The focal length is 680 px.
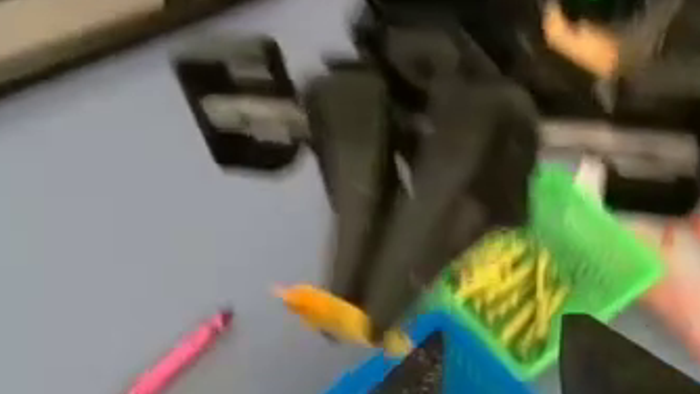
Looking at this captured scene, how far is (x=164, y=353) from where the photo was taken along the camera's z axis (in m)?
0.380

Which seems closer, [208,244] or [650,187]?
[650,187]

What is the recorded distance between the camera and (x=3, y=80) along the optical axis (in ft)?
1.577

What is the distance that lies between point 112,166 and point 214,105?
0.232 meters

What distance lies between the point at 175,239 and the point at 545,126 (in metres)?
0.283

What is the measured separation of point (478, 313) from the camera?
432mm

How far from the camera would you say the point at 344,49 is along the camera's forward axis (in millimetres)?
611

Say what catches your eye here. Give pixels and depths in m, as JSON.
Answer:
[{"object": "pink crayon", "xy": [166, 365], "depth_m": 0.367}]

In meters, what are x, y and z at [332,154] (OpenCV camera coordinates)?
(-0.005, -0.013, 0.217)

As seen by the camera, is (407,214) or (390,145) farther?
(390,145)

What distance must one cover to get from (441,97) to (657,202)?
0.087m

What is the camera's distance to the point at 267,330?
403mm

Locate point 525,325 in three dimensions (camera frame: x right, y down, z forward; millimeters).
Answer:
(115, 85, 433)

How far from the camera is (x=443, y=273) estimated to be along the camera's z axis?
7.57 inches

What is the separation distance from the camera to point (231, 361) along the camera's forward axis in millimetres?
385

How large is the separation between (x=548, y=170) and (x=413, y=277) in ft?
1.043

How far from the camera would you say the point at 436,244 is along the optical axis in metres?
0.189

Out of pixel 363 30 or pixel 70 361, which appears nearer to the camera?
pixel 363 30
